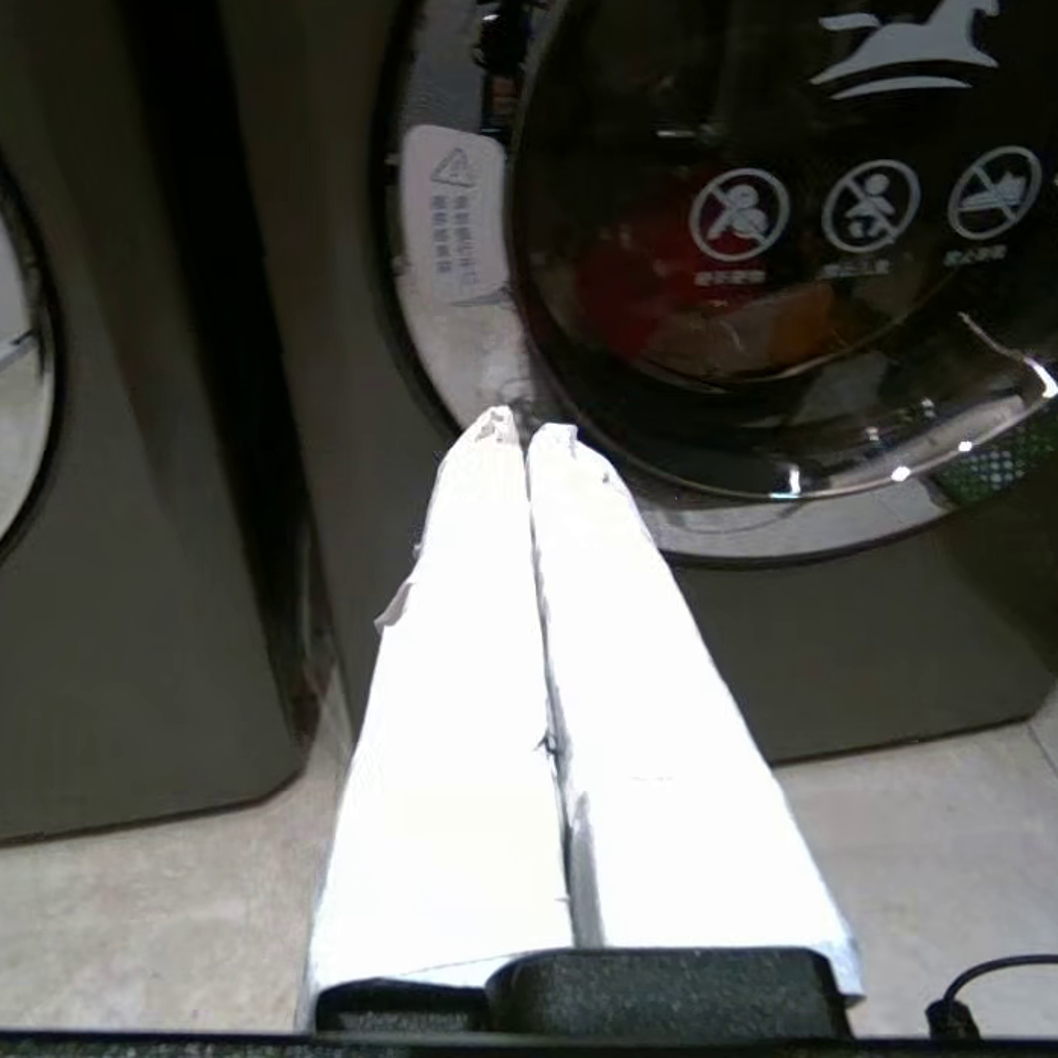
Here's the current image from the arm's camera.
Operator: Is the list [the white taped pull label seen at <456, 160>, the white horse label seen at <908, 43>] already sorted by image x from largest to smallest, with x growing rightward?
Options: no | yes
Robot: no
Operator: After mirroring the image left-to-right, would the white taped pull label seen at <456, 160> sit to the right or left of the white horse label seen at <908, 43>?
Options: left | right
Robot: right
